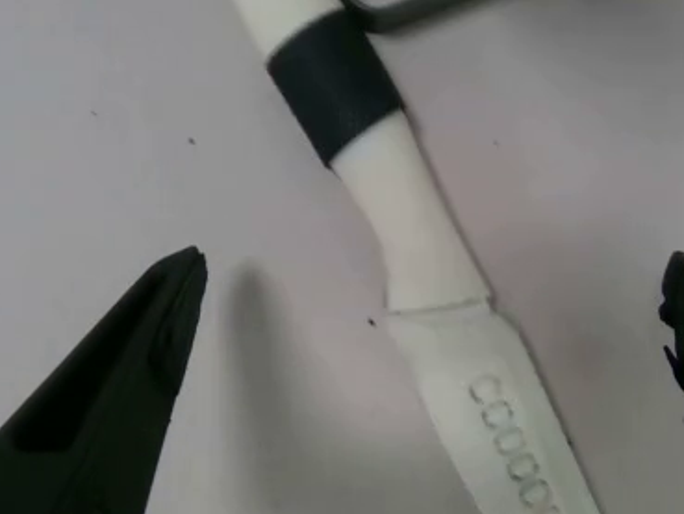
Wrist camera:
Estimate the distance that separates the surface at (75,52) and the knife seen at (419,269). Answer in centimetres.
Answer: Estimated: 9.4 cm.
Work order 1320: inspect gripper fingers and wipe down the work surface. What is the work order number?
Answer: 1320
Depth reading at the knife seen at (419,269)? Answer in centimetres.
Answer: Depth: 13.1 cm.
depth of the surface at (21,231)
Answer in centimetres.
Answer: Looks like 14.8 cm.
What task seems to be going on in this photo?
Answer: The gripper seems to be positioned to pick up the white tool with the black band.
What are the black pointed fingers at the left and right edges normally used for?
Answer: Gripping objects
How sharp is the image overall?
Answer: Soft and slightly blurry
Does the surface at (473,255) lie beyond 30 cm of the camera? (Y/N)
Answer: N
